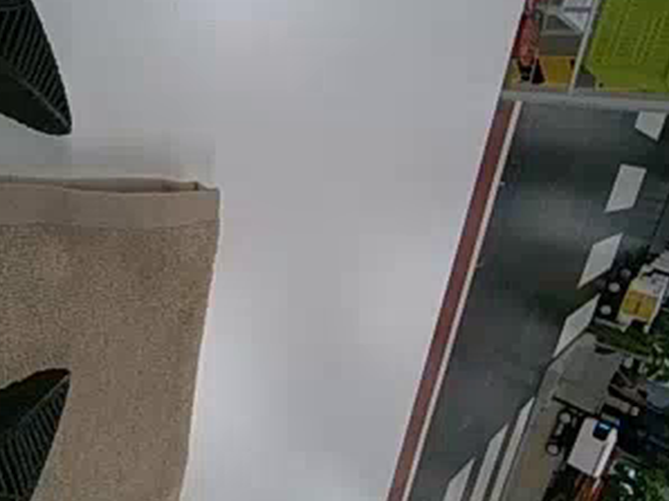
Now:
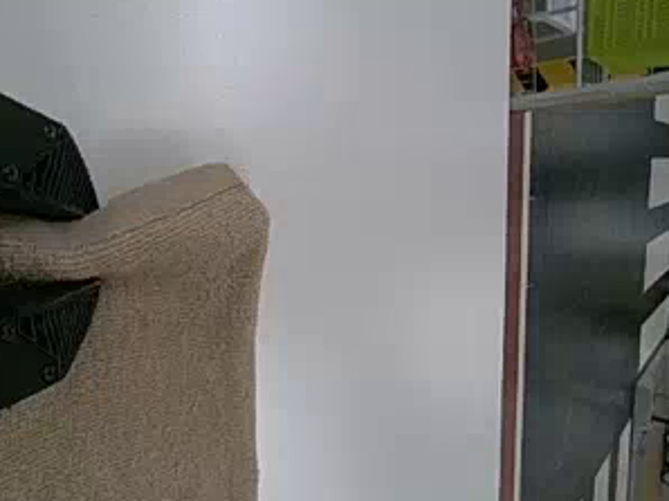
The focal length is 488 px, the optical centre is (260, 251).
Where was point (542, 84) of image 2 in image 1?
[538, 78]
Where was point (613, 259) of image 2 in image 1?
[561, 252]
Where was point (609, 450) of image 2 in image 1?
[509, 419]
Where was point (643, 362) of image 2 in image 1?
[559, 349]
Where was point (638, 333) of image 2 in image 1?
[563, 323]
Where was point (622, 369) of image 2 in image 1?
[540, 352]
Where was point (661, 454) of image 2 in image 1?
[551, 429]
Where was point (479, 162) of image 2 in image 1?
[450, 172]
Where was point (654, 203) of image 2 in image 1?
[611, 207]
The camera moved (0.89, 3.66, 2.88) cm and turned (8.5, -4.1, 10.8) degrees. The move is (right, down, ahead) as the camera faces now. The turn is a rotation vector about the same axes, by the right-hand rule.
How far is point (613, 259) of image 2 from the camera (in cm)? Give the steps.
In image 1: (561, 252)
Lens distortion: small
With the camera's turn undone = (561, 252) rotated by (-8.5, 4.1, -10.8) degrees = (614, 263)
Parallax in y = 263 - 259 = 4 px, too small to triangulate
Depth ≈ 420.5 cm
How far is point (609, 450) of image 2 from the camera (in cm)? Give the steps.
In image 1: (509, 419)
Lens distortion: small
With the camera's turn undone = (509, 419) rotated by (-8.5, 4.1, -10.8) degrees = (609, 454)
Parallax in y = 454 - 450 = 4 px, too small to triangulate
Depth ≈ 439.1 cm
